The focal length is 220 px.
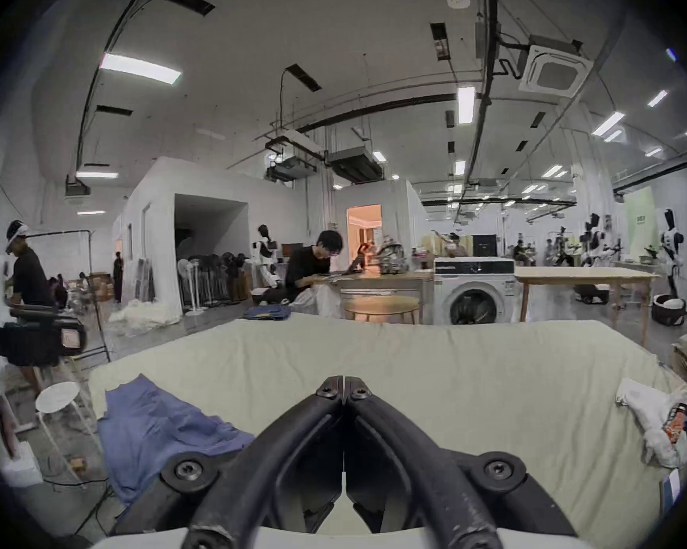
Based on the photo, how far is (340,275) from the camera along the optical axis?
6.424ft

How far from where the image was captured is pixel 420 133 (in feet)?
21.514

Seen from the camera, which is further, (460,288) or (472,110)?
(472,110)

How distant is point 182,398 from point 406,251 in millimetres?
6428

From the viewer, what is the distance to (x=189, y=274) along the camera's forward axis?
356.0 cm

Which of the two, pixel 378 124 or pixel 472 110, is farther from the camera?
pixel 378 124

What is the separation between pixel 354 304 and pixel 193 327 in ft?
8.809

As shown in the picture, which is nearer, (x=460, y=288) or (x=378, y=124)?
(x=460, y=288)

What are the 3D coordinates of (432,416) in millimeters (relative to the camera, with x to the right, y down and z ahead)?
(196, 311, 404)

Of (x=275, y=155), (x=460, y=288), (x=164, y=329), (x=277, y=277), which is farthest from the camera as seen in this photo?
(x=275, y=155)

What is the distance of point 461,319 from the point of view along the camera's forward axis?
147.8 cm

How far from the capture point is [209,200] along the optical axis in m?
4.284

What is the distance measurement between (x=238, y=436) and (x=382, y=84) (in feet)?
21.495

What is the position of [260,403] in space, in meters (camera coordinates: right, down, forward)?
(-0.208, 0.321, 0.475)

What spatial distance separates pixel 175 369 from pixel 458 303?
5.462ft

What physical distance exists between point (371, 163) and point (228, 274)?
455.4cm

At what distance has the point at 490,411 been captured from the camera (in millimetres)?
368

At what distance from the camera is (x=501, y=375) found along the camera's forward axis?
0.492m

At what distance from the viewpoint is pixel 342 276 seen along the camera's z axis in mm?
1922

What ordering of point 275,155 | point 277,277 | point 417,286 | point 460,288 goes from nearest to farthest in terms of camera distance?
point 460,288, point 417,286, point 277,277, point 275,155

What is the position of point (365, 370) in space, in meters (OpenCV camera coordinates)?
(0.066, 0.291, 0.641)

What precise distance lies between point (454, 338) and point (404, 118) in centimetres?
742.8

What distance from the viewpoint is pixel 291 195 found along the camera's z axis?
6427 millimetres
